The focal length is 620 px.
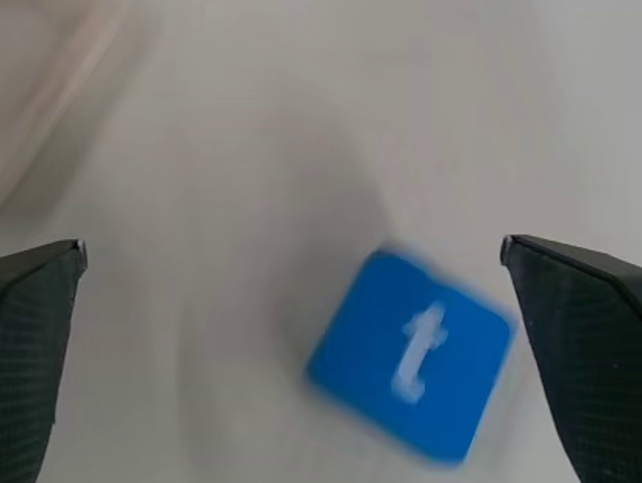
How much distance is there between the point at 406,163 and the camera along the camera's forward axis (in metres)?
0.149

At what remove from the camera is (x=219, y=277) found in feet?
0.426

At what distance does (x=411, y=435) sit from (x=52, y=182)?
3.48 inches

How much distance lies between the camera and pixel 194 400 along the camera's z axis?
0.395ft

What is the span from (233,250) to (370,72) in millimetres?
59

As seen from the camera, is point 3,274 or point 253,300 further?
point 253,300

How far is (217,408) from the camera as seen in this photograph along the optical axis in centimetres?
12.1

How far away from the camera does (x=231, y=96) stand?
145 millimetres

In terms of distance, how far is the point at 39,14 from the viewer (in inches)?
5.34

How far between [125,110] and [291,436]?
8.0 cm

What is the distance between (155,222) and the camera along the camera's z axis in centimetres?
13.0

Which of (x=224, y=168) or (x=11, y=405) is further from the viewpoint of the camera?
(x=224, y=168)

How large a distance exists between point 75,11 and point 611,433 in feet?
0.444

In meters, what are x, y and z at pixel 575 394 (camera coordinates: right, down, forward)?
(0.035, 0.021, 0.088)

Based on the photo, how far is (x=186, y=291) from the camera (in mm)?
127

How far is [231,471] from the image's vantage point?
0.118m

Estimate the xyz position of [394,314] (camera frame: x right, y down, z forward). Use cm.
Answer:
(1.4, 1.4, 12.1)

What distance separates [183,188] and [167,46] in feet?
0.123

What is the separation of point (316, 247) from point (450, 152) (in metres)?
0.043

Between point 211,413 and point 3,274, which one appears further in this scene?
point 211,413

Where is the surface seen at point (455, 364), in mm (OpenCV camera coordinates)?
(25, 23, 120)
